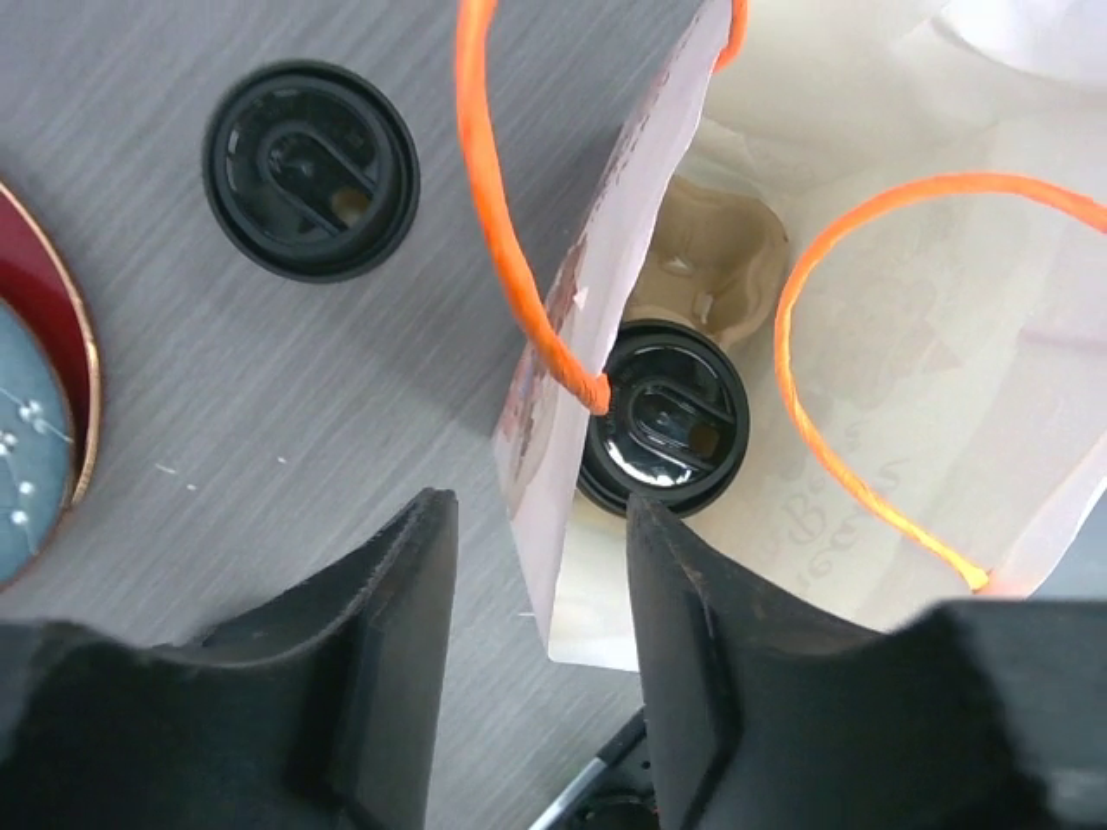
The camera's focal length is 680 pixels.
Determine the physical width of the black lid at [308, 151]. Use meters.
Around 0.085 m, I'd say.
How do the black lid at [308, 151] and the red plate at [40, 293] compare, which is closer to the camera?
The black lid.
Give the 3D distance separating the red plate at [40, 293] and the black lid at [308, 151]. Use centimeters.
Best guess: 20.8 cm.
